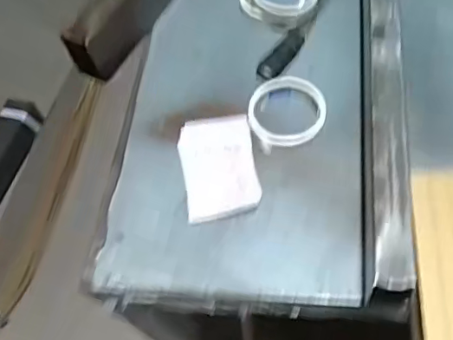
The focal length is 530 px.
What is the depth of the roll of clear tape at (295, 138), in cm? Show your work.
Edge pixels: (246, 114), (326, 114)
Real span ~ 9.8 cm
Span in pixels = 326 - 246 = 80 px
Distance = focal length * real span / span in pixels = 530 * 9.8 / 80 = 64.9 cm
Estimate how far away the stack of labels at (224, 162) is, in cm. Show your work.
Edge pixels: (211, 118), (226, 217)
Real span ~ 11.9 cm
Span in pixels = sqrt((226 - 211)**2 + (217 - 118)**2) = 100 px
Distance = focal length * real span / span in pixels = 530 * 11.9 / 100 = 63.1 cm
